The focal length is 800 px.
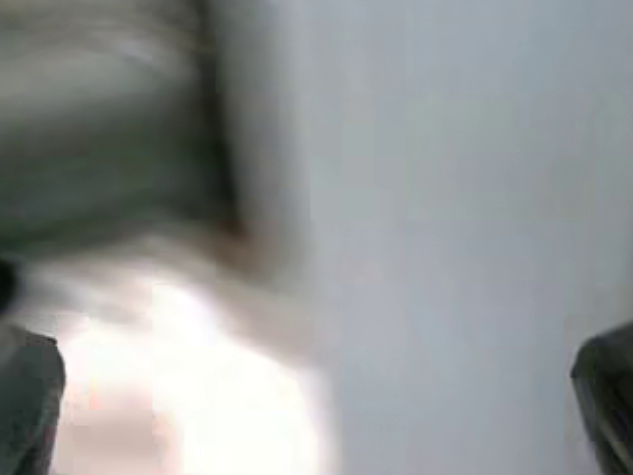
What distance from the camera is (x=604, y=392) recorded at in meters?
0.092

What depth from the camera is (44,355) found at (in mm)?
90

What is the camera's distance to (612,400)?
0.298ft

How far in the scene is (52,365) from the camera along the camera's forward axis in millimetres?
91
